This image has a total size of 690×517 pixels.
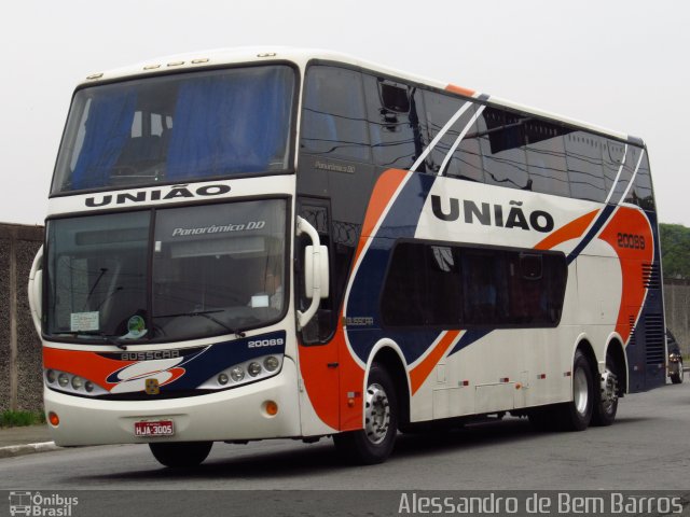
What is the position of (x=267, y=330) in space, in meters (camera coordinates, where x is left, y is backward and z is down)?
(0.71, -12.34, 0.66)

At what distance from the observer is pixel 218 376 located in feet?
40.5

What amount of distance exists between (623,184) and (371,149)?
8.01 m

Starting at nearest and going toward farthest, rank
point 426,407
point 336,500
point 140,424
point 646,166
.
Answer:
point 336,500 → point 140,424 → point 426,407 → point 646,166

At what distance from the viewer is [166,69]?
13547 mm

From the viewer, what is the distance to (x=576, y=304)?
747 inches

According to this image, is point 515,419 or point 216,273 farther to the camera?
point 515,419

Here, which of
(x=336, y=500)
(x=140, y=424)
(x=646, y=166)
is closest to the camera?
(x=336, y=500)

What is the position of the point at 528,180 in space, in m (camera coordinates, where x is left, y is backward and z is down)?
(-2.49, -18.06, -1.06)

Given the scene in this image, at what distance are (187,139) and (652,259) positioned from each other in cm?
1114

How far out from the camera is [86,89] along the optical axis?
1399 centimetres

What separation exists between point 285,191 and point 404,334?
279 centimetres

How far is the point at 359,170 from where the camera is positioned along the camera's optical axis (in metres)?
14.0

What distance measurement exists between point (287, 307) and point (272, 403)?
0.90m

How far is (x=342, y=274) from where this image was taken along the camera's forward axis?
44.3 ft

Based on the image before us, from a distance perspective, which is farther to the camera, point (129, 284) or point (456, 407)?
point (456, 407)

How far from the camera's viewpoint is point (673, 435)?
17.2 m

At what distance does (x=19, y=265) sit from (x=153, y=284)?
1015 cm

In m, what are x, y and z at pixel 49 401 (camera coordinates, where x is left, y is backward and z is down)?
(2.91, -13.12, 1.40)

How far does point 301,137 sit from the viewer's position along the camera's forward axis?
12859 millimetres

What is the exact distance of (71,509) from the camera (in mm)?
10383

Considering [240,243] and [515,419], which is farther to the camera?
[515,419]

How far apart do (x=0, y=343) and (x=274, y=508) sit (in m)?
12.7
